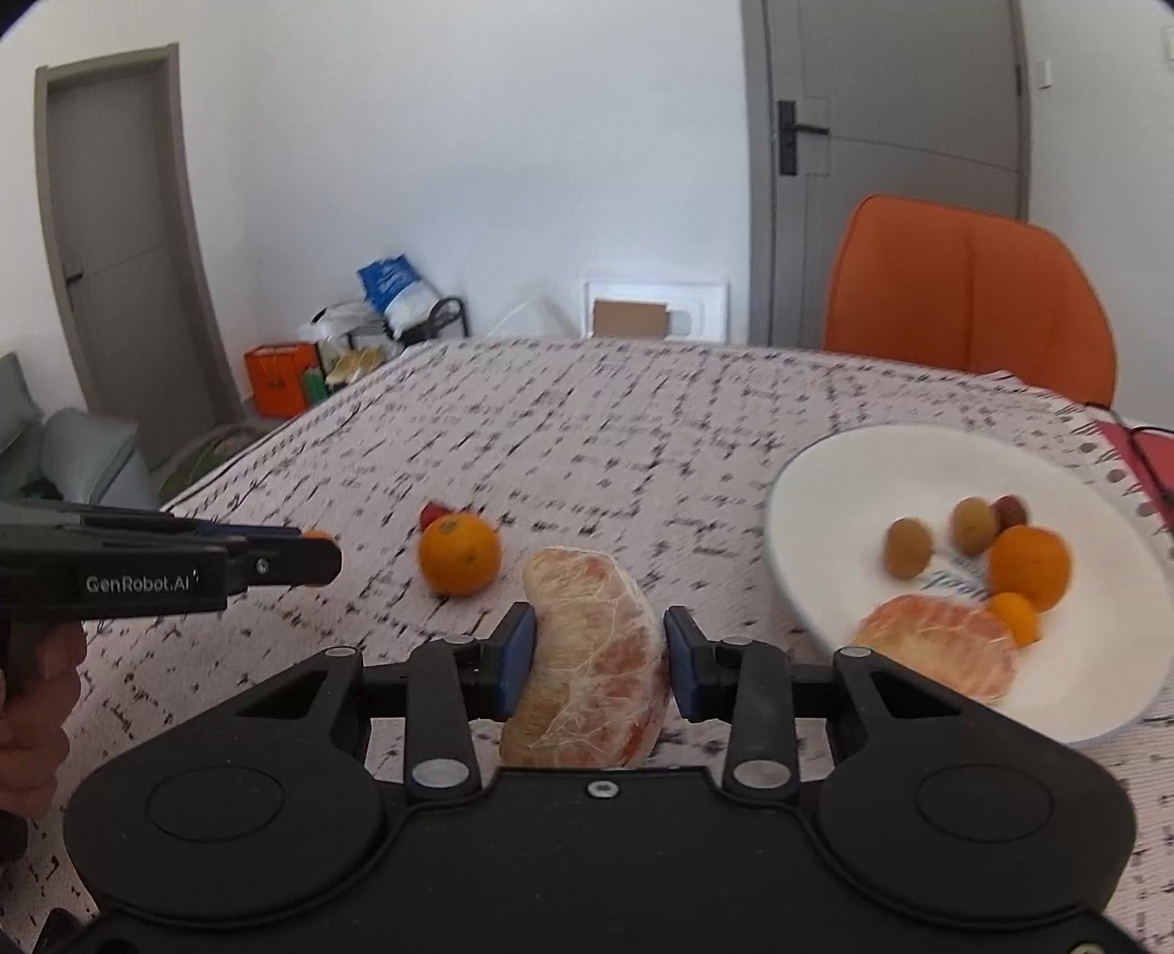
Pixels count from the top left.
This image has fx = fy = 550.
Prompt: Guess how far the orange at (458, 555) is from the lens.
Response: About 22.9 cm.

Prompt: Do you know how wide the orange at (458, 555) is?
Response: About 3.7 cm.

